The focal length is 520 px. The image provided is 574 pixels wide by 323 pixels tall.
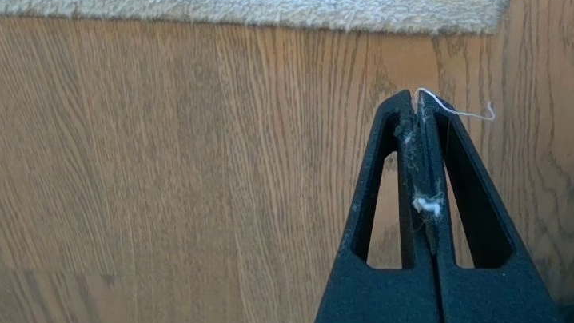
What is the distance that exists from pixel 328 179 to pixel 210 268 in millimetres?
173

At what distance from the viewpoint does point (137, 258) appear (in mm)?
589

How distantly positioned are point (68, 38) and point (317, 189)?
0.844 ft

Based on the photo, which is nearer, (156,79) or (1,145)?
(156,79)

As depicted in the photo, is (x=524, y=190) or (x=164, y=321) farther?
(x=164, y=321)

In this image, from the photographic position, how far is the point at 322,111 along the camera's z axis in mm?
466

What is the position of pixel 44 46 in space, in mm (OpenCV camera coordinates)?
(-209, -101, 485)

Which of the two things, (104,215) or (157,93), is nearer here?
(157,93)

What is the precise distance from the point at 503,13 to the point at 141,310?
1.641 feet

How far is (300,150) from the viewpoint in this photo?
49.0 centimetres

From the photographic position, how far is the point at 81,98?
1.654 ft

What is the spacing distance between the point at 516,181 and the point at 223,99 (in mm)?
282

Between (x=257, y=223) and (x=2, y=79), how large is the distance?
26.7cm

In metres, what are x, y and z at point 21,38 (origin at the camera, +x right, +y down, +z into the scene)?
(-0.228, -0.108, 0.486)

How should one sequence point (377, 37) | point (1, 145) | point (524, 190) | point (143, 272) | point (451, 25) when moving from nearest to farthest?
point (451, 25), point (377, 37), point (524, 190), point (1, 145), point (143, 272)

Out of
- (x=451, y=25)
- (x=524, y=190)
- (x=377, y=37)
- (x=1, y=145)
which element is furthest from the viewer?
(x=1, y=145)

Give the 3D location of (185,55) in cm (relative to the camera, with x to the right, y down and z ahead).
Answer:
(-8.5, -9.2, 46.3)

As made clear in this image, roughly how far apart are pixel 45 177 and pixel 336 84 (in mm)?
310

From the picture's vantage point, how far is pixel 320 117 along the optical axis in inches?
18.48

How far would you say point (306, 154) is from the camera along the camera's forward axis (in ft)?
1.610

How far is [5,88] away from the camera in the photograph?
51.5cm

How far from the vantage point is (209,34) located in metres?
0.449

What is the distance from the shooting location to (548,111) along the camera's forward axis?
1.398 feet
